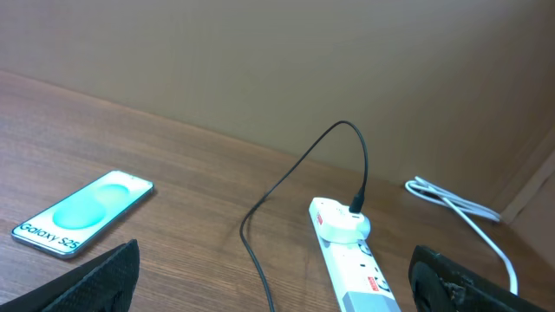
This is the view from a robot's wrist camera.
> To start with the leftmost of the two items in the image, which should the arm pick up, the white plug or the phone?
the phone
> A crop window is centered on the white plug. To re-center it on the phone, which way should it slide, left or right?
left
